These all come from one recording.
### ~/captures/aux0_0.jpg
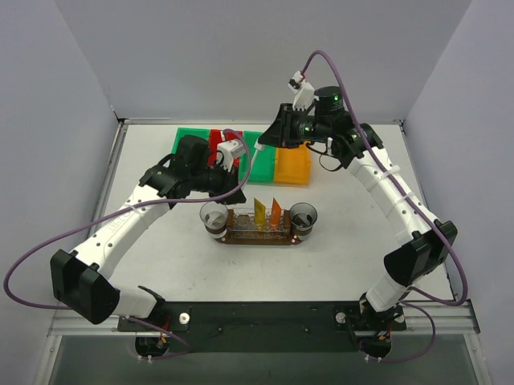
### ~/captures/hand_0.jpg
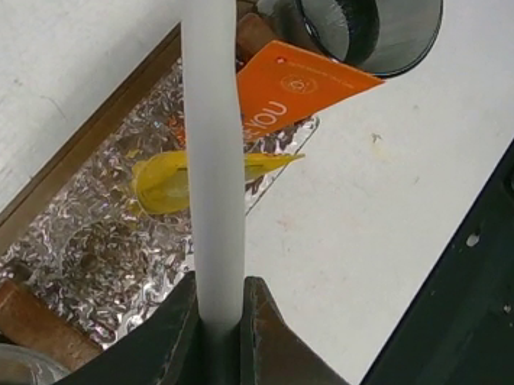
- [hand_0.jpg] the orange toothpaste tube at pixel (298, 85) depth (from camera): 9 inches
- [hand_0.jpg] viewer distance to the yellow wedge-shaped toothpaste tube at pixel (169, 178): 10 inches
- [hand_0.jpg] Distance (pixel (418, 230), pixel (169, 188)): 11 inches
